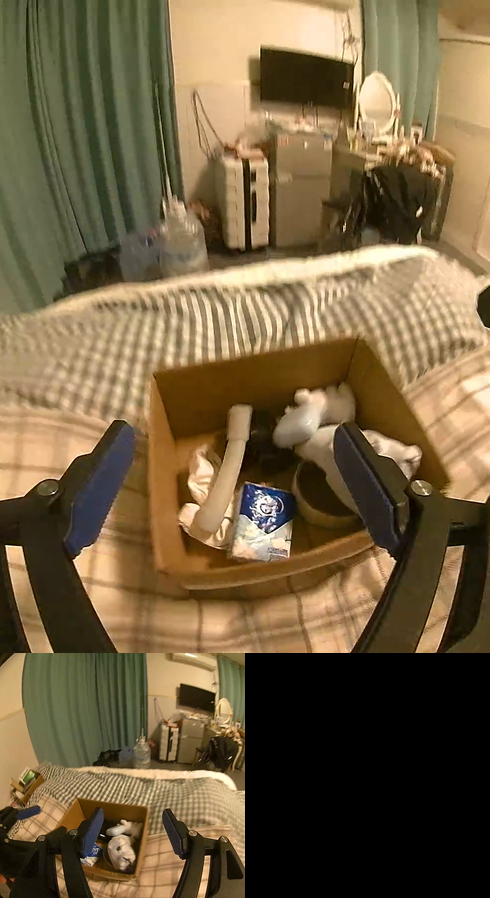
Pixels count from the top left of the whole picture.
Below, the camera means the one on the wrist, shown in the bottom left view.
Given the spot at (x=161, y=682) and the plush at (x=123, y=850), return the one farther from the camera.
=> spot at (x=161, y=682)
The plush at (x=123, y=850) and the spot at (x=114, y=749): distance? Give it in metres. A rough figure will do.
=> 2.33
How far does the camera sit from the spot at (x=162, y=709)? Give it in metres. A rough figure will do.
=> 1.75
